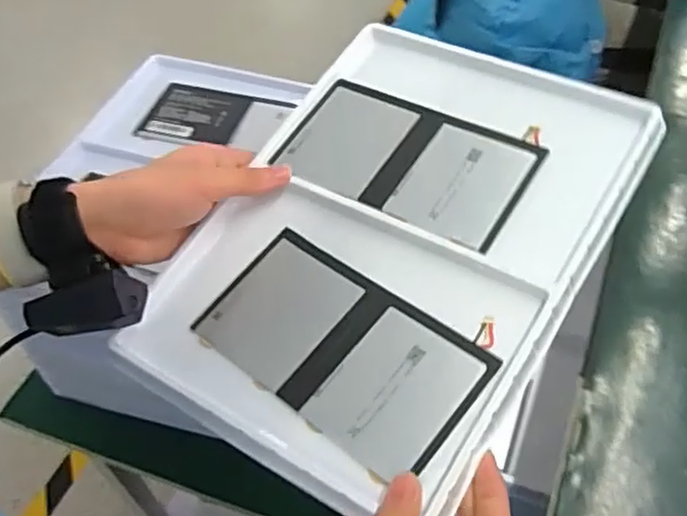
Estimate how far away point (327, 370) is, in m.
0.395
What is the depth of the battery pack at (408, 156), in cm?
45.6
